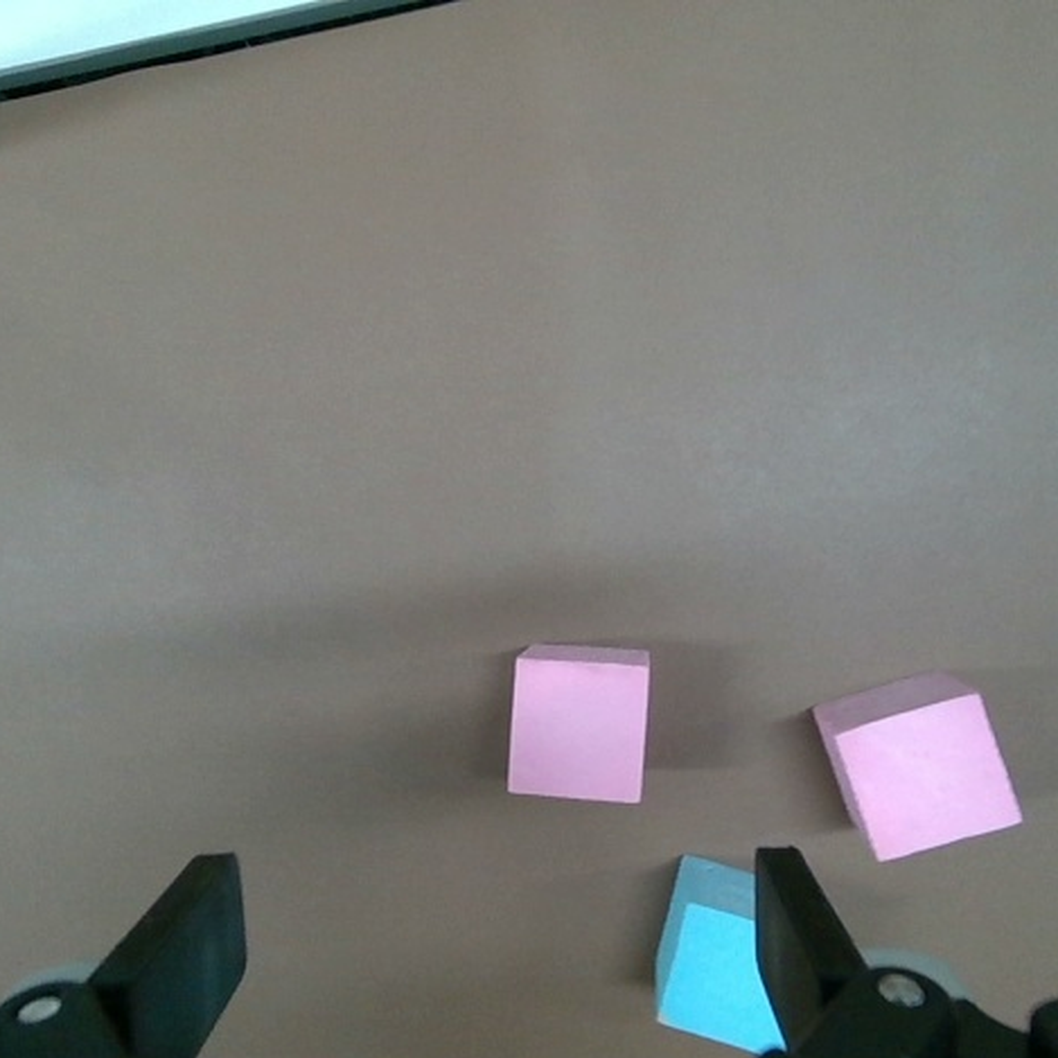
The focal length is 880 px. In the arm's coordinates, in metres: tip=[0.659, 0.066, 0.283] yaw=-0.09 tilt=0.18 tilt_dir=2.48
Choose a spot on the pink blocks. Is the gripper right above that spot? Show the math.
Pink blocks: at (580, 723)
Going straight down, the gripper lands at: (608, 669)
Gap right in the image ≈ -0.012 m
Gap up in the image ≈ -0.024 m
Image right, in the arm's axes = (cos(yaw), sin(yaw)) = (cos(-0.09), sin(-0.09)) = (0.996, -0.090)
Image up, in the arm's axes = (-sin(yaw), cos(yaw)) = (0.090, 0.996)
Move = gap right × image right + gap up × image up = -0.012 × (0.996, -0.090) + (-0.024) × (0.090, 0.996) = (-0.014, -0.023) m
New position = tip + move = (0.659, 0.066) + (-0.014, -0.023) = (0.645, 0.043) m
Length of the move = √((-0.014)² + (-0.023)²) = 0.027 m
Lined up (within 0.02 m)? 0.027 ≥ 0.02, so no
